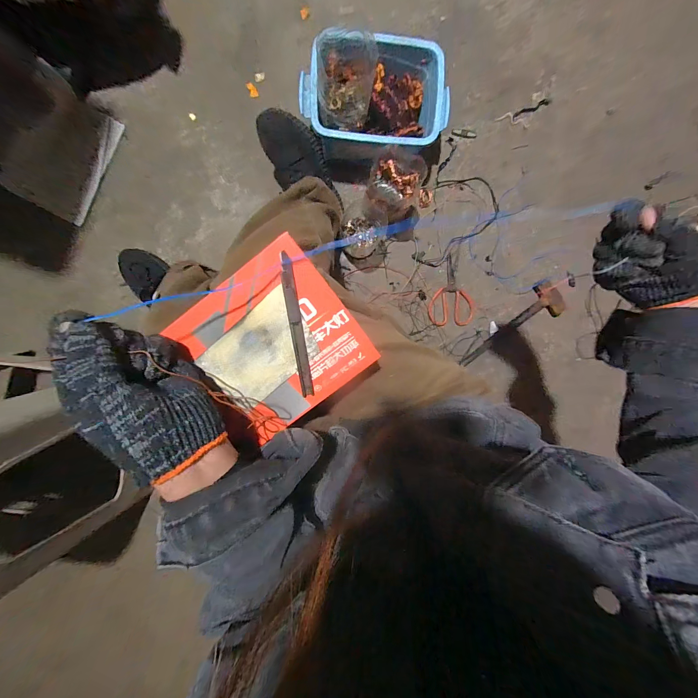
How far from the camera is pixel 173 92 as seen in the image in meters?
0.700

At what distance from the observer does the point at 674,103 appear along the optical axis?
760 mm

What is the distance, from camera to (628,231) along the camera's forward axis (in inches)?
11.44

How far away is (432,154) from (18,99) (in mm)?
891

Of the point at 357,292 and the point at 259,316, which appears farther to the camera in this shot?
the point at 357,292

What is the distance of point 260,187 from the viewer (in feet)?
2.448

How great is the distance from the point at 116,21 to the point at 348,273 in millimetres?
783

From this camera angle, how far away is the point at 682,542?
0.454ft

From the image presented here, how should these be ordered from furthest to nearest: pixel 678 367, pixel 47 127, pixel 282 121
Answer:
pixel 47 127 > pixel 282 121 > pixel 678 367

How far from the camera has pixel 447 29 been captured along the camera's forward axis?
2.305ft

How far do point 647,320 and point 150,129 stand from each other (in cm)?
102.3

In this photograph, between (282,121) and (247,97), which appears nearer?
(282,121)

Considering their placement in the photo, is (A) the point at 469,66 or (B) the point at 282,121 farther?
(A) the point at 469,66

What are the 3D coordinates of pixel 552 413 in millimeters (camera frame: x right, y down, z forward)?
(560, 178, 806)

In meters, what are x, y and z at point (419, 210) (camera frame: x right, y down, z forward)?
(0.181, -0.353, 0.747)

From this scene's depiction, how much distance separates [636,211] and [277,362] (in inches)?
14.72

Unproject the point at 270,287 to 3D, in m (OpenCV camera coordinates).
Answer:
(-0.070, -0.054, 0.260)

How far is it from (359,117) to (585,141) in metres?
0.619

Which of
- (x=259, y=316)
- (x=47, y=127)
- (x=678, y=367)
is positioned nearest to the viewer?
(x=259, y=316)

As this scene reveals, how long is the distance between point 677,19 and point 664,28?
0.100 ft

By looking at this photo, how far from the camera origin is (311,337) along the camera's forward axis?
0.286m

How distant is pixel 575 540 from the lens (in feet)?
0.465

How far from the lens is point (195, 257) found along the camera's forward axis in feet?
2.455
